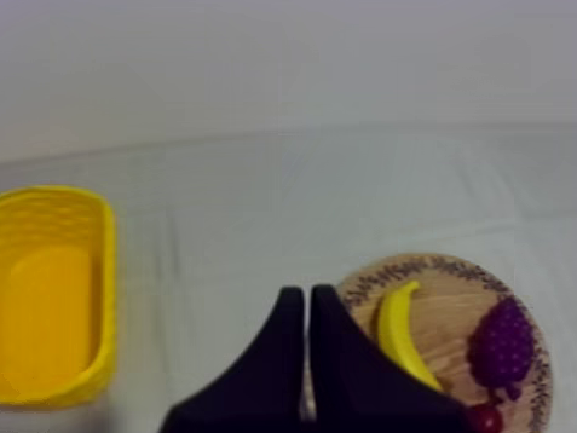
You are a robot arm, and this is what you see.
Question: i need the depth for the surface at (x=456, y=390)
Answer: I'd estimate 20.2 in.

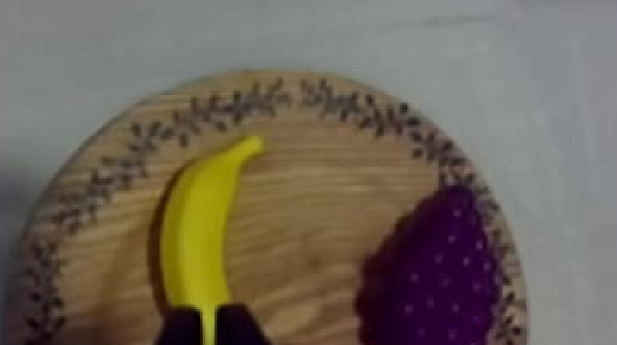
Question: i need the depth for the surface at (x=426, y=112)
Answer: I'd estimate 17.8 in.

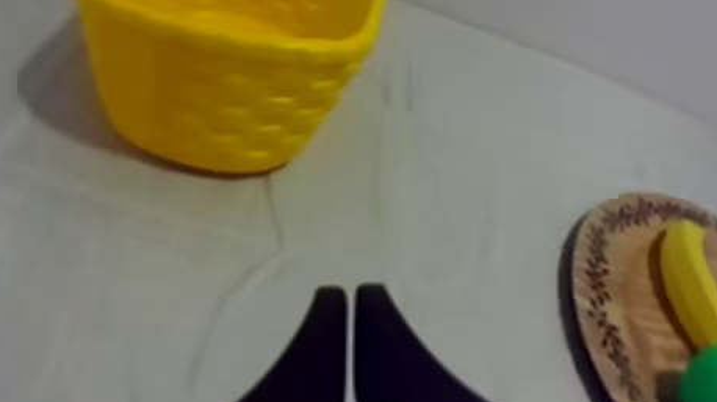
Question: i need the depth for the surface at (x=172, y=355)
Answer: I'd estimate 11.7 in.

